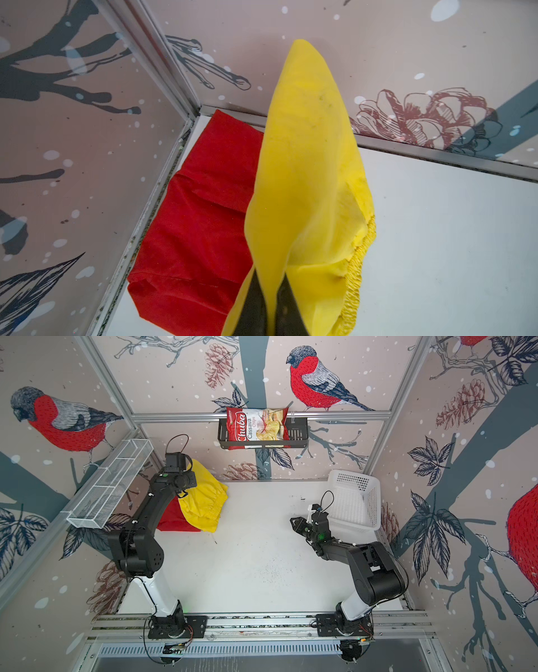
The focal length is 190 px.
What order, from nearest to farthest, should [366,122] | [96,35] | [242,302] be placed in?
[242,302] → [96,35] → [366,122]

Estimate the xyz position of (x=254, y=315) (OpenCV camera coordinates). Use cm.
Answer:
(-0.5, 4.8, 6.3)

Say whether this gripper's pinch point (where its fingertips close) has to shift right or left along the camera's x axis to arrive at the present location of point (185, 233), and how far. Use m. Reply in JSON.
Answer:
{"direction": "left", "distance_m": 0.128}

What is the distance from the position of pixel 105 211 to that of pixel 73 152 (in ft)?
0.36

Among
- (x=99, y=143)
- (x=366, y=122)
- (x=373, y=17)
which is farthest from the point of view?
(x=366, y=122)

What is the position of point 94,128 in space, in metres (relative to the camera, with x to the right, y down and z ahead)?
(-0.256, -0.048, 0.278)

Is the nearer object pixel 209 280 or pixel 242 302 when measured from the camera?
pixel 242 302

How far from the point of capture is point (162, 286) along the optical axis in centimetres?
27.8

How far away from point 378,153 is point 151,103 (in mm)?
444

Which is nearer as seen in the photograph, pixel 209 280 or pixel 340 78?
pixel 209 280

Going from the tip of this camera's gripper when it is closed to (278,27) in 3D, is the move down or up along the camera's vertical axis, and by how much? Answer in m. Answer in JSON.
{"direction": "up", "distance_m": 0.227}

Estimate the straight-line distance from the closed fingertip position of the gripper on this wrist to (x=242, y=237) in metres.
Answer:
0.20

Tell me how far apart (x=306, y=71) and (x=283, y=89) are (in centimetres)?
2.9

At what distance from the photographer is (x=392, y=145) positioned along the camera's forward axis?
382 mm

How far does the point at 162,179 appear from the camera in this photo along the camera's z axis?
0.43m

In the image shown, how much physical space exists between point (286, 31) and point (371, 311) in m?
0.39

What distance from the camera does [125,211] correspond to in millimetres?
361

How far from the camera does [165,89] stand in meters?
0.38

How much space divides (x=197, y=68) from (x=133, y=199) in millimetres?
269

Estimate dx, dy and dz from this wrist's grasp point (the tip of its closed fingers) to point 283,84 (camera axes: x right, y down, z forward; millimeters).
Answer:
(11, -104, 40)

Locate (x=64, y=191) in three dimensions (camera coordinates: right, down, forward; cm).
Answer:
(-27.9, 3.6, 25.9)

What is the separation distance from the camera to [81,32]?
0.788ft

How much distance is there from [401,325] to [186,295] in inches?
12.11

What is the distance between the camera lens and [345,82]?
12.19 inches

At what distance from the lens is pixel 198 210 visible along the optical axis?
0.994ft

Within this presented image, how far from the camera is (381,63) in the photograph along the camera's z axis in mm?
268
